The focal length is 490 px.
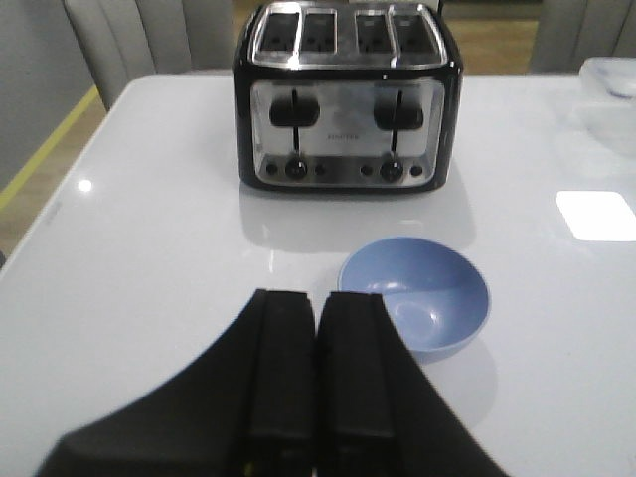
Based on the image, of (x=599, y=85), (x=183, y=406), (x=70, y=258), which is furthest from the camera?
(x=599, y=85)

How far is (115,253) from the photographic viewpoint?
1.802 feet

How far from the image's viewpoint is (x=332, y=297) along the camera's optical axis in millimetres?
111

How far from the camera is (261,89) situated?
0.529 m

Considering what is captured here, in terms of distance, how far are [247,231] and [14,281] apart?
0.250 m

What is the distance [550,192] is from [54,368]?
59.4 centimetres

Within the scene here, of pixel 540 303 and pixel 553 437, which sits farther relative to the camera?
pixel 540 303

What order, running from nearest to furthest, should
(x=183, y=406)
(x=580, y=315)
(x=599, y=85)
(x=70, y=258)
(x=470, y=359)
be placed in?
(x=183, y=406)
(x=470, y=359)
(x=580, y=315)
(x=70, y=258)
(x=599, y=85)

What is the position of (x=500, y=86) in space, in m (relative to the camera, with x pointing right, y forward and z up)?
(0.320, 0.865, 0.228)

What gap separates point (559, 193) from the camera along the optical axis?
2.073 ft

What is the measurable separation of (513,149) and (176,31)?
119.0cm

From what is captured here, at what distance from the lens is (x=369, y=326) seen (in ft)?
0.329

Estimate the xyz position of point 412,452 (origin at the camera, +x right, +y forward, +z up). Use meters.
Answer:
(0.013, 0.068, -0.033)

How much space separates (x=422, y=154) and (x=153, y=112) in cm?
45.8

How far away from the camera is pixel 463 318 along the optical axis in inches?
17.70

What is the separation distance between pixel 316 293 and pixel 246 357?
16.62 inches

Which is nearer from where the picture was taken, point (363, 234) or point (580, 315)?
point (580, 315)

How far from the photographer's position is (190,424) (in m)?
0.068

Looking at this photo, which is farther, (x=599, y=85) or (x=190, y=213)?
(x=599, y=85)

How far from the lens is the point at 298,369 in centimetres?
8.7

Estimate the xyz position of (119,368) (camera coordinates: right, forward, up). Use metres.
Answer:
(-0.179, 0.440, -0.136)

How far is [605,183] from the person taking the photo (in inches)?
25.51

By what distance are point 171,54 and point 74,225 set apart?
1116 mm
